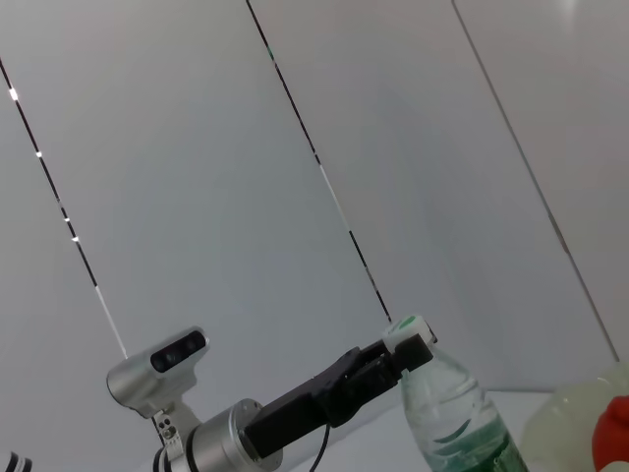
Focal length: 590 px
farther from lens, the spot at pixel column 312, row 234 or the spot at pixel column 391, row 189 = The spot at pixel column 312, row 234.
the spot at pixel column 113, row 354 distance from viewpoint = 909 millimetres.
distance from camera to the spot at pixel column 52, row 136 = 942 millimetres.
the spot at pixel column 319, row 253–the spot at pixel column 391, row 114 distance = 296 millimetres.
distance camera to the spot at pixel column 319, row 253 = 1031 millimetres.
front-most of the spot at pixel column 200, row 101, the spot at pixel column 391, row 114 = The spot at pixel column 391, row 114.
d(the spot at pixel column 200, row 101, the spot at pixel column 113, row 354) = 437 millimetres.
